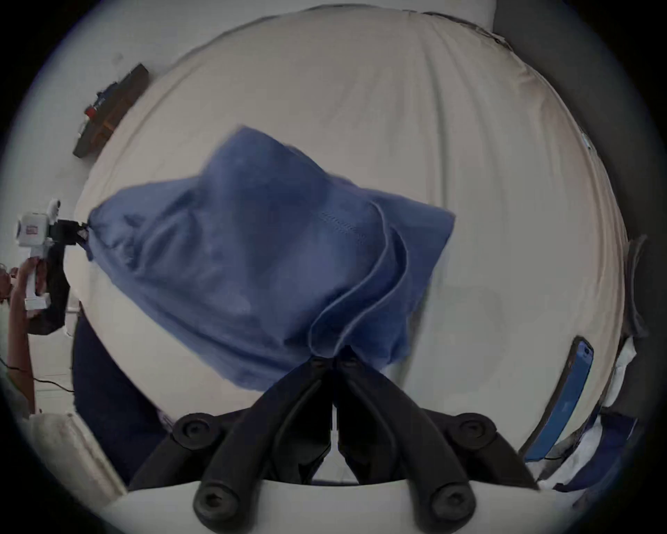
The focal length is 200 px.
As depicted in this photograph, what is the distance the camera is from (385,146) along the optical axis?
17.4cm

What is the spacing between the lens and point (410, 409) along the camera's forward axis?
5.5 cm

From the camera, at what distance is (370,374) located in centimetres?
7.8
